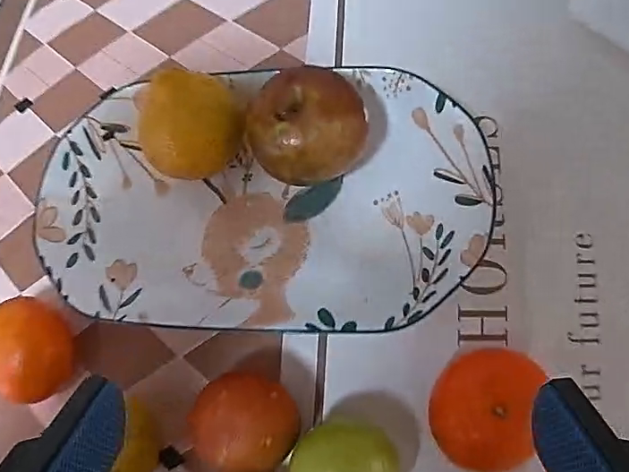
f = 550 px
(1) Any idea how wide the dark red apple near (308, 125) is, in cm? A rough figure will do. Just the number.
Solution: 6
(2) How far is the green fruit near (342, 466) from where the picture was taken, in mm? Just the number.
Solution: 230
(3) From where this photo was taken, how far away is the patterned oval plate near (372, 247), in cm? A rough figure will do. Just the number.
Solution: 30
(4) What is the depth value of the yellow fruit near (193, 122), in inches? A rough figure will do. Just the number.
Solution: 11
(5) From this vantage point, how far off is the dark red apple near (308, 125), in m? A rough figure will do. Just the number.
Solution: 0.27
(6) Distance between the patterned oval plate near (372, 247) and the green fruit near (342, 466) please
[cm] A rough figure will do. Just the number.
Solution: 12
